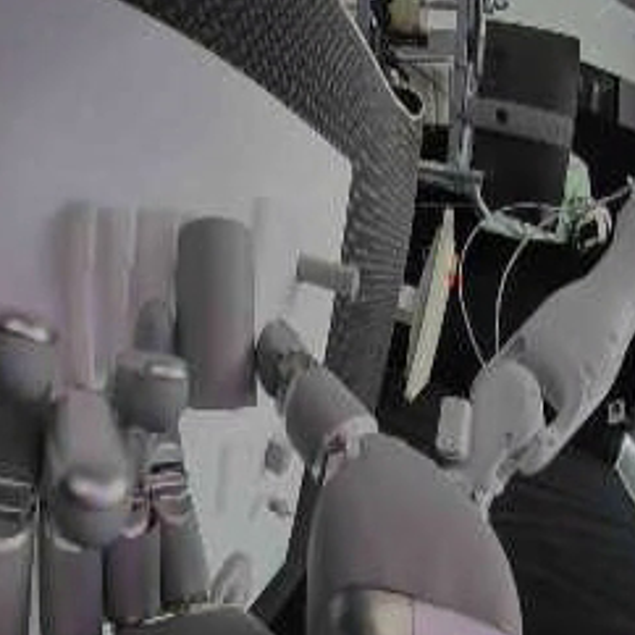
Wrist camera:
The spot at pixel (x=108, y=224) and the upright grey cylinder at pixel (x=213, y=310): which one is nearer to the camera? Tell me briefly.
=> Going with the spot at pixel (x=108, y=224).
The spot at pixel (x=213, y=77) and the spot at pixel (x=329, y=43): which one is nearer to the camera? Tell me briefly.
=> Going with the spot at pixel (x=213, y=77).
The spot at pixel (x=127, y=53) and the spot at pixel (x=279, y=177): which one is nearer to the camera? Tell me briefly.
=> Going with the spot at pixel (x=127, y=53).
The spot at pixel (x=334, y=24) and the spot at pixel (x=242, y=297): which one is nearer to the camera? Tell me briefly.
=> Going with the spot at pixel (x=242, y=297).
Any idea how far the spot at pixel (x=108, y=224) is from the upright grey cylinder at pixel (x=213, y=310)? Tell me briefly.
=> Just about 4.6 centimeters.
